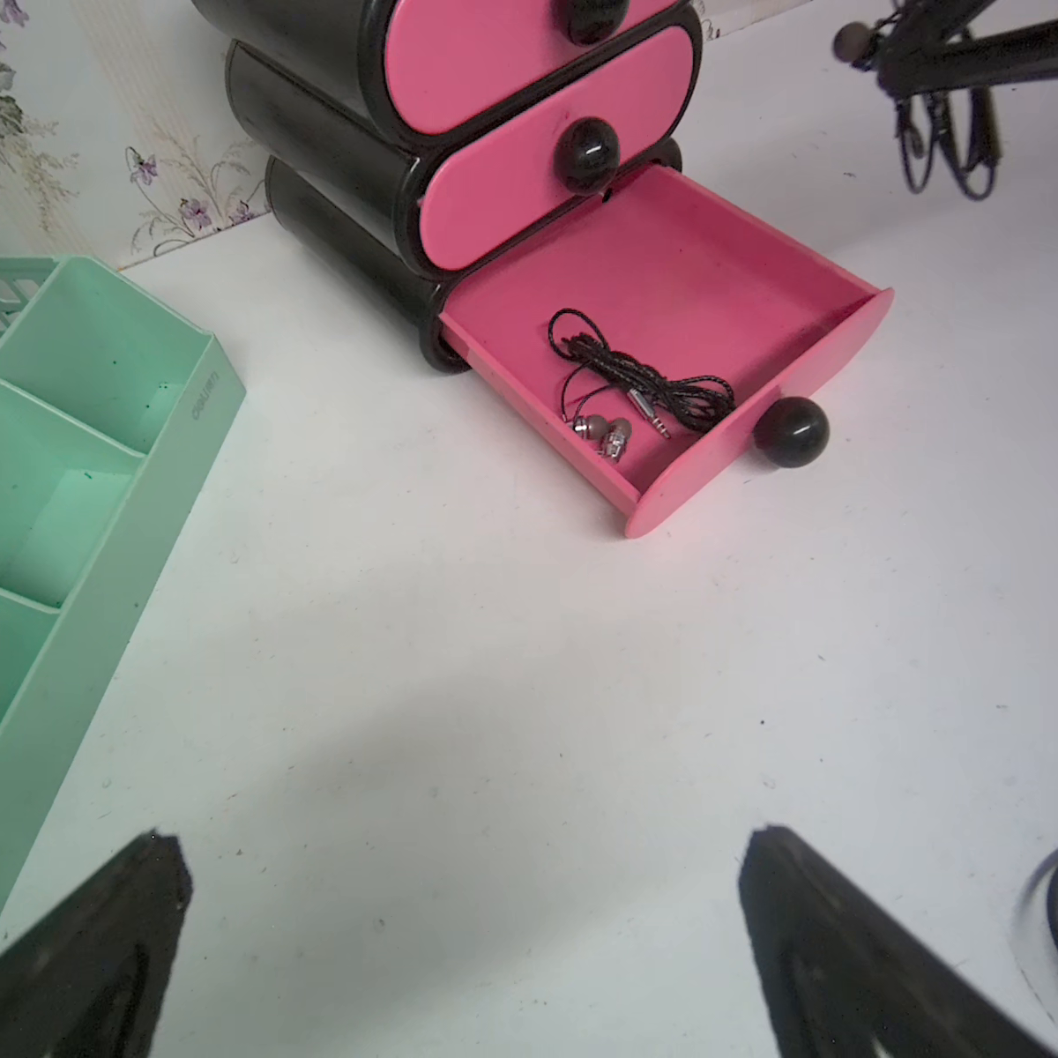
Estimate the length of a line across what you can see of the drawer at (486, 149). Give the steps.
Real size ≈ 20.5 cm
Edges: (289, 165), (667, 136)
Size in pixels = √((667 − 289)² + (165 − 136)²) = 379 px
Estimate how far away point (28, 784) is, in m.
0.241
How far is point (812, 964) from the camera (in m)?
0.078
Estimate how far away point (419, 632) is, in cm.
27.3
